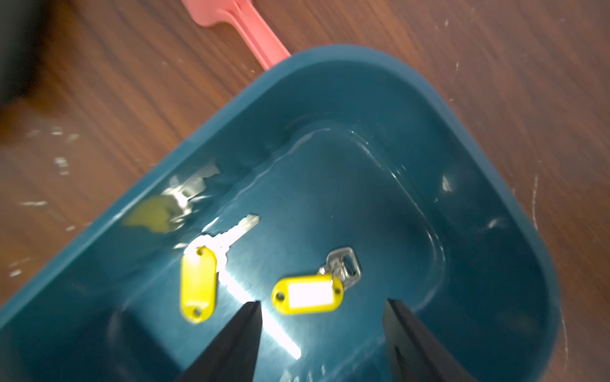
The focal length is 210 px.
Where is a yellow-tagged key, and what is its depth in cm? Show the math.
Pixel: (306, 293)
Edge pixels: (271, 296), (343, 291)
Size in the image = √((343 − 271)² + (296 − 291)²) = 72 px
Real size ≈ 5.0 cm
Depth = focal length × real size / size in the image = 210 × 5.0 / 72 = 14.6 cm
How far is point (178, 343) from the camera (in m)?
0.147
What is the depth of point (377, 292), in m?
0.154
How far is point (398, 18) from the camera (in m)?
0.161
